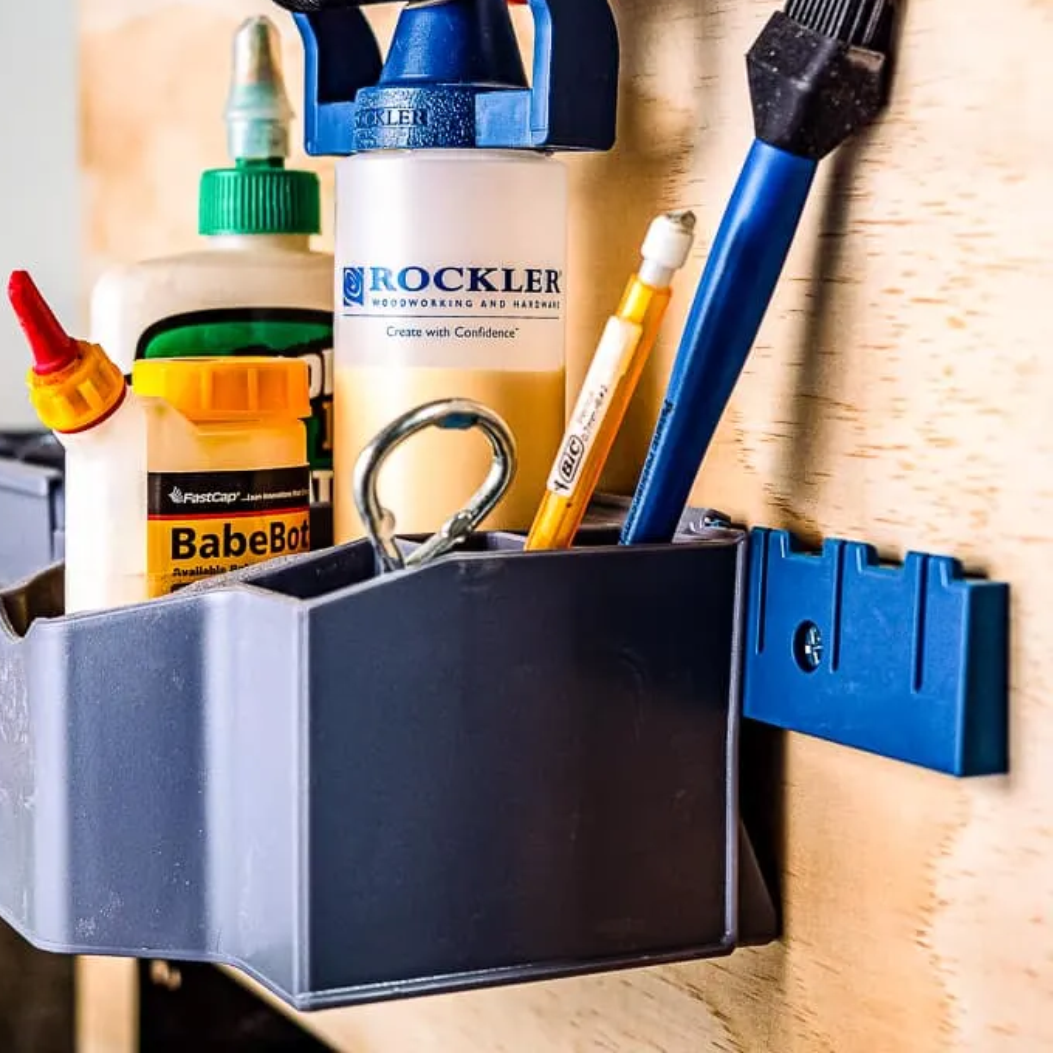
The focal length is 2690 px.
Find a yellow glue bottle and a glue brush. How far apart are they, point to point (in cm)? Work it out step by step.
Yellow glue bottle: pixel (166, 460), depth ~ 61.8 cm
Glue brush: pixel (765, 211), depth ~ 57.0 cm
Difference in the image plane ~ 14.2 cm
Depth difference = 61.8 - 57.0 = 4.8 cm
Straight-line distance = sqrt(difference in the image plane**2 + depth difference**2) = sqrt(14.2**2 + 4.8**2) = 15.0 cm
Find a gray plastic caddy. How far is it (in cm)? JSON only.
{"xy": [381, 771], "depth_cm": 55.7}
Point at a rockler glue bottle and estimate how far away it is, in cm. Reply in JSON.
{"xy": [442, 152], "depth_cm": 61.9}
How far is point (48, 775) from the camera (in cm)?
59.2
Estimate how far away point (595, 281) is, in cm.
68.0
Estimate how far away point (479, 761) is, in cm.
56.3
